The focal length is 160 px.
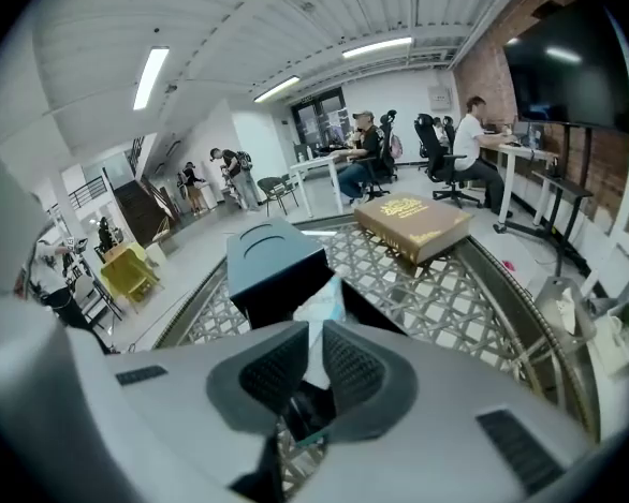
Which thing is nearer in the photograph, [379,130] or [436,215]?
[436,215]

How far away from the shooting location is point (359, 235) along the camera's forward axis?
0.387 meters

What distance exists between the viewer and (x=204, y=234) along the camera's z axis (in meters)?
3.108

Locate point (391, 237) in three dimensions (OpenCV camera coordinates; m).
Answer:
(0.140, -0.024, 0.279)

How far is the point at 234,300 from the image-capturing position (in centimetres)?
19.6

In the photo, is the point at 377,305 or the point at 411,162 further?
the point at 411,162

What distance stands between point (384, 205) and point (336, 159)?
5.567 feet

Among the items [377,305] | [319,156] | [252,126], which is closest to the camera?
[377,305]

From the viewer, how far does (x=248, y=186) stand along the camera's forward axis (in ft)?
10.594

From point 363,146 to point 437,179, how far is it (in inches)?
38.16

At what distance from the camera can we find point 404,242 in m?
0.250

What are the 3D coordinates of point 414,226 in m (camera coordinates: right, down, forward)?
(0.175, -0.041, 0.254)

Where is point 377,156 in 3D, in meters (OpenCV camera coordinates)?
(0.755, -1.129, 1.671)

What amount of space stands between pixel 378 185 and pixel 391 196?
184.2 cm

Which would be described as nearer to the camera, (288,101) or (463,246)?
(463,246)

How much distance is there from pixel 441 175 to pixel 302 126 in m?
4.850

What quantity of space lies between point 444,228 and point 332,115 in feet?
18.075

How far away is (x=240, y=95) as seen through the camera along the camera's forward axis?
8.626 feet

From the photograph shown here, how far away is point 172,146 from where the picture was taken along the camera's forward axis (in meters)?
3.187

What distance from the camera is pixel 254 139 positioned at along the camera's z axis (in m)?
3.249

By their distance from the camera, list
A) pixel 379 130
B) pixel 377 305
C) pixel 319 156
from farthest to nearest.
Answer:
pixel 319 156
pixel 379 130
pixel 377 305

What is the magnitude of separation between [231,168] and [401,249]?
3.537 m

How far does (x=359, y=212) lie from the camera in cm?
37.4
